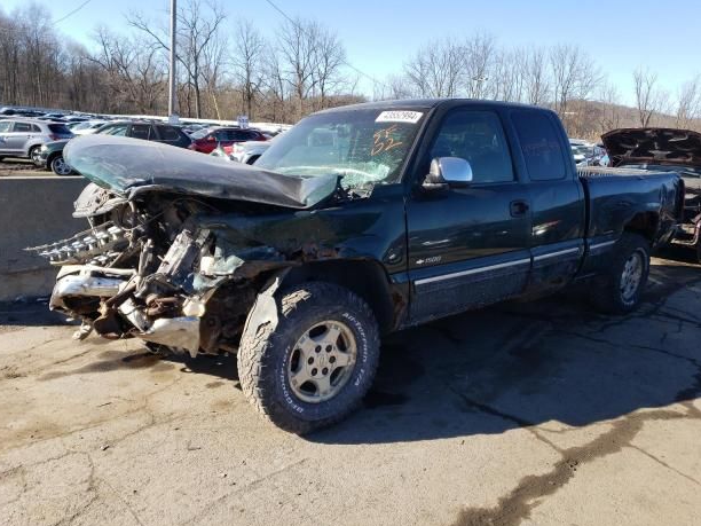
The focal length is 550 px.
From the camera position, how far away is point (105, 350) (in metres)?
4.43

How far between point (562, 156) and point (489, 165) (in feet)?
3.42

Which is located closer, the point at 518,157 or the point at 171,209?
the point at 171,209

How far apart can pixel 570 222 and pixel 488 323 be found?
3.94 feet

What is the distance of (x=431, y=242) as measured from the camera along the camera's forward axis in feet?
11.8

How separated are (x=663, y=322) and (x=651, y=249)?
0.85 metres

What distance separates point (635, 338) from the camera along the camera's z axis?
16.2ft

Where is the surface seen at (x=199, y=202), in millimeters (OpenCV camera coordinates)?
(-800, -322, 2955)

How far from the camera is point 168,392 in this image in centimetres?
371

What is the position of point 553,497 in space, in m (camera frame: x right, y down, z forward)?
(0.99, 1.15, 2.69)

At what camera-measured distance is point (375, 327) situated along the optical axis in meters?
3.42

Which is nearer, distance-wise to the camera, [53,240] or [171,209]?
[171,209]

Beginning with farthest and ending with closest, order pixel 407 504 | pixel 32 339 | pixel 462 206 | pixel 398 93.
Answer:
pixel 398 93 > pixel 32 339 > pixel 462 206 > pixel 407 504

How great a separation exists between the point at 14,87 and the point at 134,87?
2389cm

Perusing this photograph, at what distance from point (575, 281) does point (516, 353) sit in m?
1.05

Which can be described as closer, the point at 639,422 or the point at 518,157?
the point at 639,422

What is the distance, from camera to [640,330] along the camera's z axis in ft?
17.0

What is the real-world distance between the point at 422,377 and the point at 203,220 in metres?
2.01

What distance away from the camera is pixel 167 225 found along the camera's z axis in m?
3.28

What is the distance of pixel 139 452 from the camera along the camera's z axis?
2999 millimetres

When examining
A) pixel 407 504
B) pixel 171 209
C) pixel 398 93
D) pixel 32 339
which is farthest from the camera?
pixel 398 93

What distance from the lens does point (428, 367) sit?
421 cm

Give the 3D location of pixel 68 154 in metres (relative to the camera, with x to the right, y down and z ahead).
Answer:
(-1.77, -0.68, 3.50)
